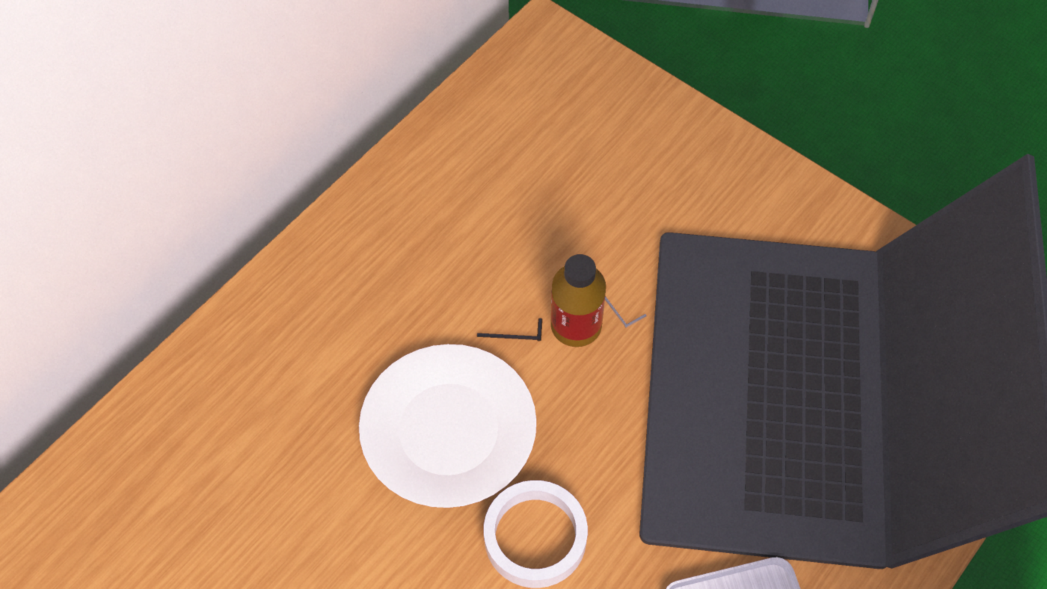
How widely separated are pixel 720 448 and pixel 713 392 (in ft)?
0.20

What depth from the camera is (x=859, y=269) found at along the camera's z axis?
1336 mm

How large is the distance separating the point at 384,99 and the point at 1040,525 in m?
1.33

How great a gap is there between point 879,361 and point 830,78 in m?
1.41

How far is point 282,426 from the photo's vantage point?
1.26 metres

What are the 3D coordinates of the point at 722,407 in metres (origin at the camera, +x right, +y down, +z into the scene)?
(0.196, 0.112, 1.259)

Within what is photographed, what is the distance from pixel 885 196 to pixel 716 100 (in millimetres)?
382

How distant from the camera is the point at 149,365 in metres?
1.30

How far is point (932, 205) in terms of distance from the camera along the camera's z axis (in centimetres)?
242.3

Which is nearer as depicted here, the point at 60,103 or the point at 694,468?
the point at 60,103

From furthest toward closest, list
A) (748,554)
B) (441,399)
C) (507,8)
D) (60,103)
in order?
(507,8) > (441,399) > (748,554) > (60,103)

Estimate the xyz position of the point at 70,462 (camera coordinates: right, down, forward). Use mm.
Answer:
(-442, 164, 1246)

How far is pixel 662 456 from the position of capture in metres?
1.23

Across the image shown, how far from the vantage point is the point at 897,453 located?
1.21 meters

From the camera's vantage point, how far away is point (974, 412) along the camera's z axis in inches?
44.73

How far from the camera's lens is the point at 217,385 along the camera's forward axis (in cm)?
128.6

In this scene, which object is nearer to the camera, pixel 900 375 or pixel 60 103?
pixel 60 103
